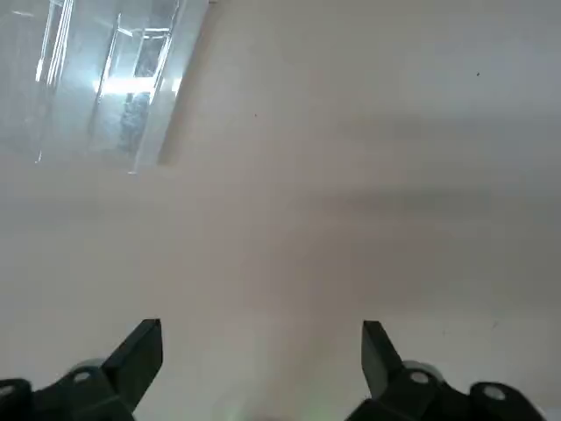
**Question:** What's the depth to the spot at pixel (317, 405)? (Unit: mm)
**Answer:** about 627 millimetres

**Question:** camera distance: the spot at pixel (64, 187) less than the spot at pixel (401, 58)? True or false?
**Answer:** false

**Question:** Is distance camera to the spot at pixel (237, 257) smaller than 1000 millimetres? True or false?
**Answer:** true

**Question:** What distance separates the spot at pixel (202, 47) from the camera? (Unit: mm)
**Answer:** about 447 millimetres

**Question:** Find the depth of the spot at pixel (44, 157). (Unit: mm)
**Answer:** about 504 millimetres

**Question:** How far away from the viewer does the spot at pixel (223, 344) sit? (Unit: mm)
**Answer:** about 595 millimetres

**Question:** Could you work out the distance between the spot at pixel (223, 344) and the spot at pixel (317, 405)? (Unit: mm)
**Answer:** about 214 millimetres

